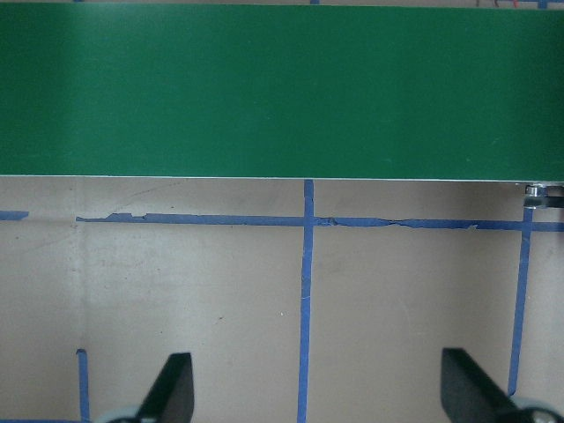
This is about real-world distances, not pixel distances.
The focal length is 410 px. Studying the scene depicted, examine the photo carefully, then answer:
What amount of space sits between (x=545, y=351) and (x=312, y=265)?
0.923 ft

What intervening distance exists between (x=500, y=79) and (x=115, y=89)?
340mm

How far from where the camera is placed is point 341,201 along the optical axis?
440 mm

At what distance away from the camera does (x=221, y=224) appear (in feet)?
1.45

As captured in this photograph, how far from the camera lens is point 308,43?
357mm

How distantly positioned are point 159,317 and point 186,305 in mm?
33

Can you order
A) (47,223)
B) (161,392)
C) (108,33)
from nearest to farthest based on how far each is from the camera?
(161,392) → (108,33) → (47,223)

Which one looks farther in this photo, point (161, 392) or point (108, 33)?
point (108, 33)

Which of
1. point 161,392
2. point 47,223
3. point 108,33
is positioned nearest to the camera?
point 161,392

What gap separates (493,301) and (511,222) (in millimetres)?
90

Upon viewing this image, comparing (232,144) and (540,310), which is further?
(540,310)

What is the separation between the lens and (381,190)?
1.440 feet

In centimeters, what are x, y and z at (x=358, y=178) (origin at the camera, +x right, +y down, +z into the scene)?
(6.6, -2.9, 36.4)

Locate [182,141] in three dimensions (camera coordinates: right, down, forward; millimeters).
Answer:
(-89, -62, 361)

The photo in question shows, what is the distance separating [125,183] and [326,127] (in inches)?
8.77

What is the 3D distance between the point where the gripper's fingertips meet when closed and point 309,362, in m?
0.32

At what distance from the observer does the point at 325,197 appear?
1.441ft

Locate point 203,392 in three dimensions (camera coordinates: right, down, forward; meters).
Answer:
(-0.091, 0.204, 0.461)

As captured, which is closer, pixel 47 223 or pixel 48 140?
pixel 48 140

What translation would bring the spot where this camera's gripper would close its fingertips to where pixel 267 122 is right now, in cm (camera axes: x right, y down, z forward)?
(-2.6, -13.7, 20.1)

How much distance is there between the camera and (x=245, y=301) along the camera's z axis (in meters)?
0.45

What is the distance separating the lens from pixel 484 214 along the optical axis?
1.451ft

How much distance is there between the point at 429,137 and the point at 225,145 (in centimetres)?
18.1

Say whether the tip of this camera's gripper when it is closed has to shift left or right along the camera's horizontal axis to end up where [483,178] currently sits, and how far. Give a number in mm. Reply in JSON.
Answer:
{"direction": "right", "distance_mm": 166}

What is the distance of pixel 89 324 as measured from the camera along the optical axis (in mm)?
451

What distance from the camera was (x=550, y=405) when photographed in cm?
46.6

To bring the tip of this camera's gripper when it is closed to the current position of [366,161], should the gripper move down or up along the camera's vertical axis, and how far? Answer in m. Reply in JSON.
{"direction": "up", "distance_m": 0.102}
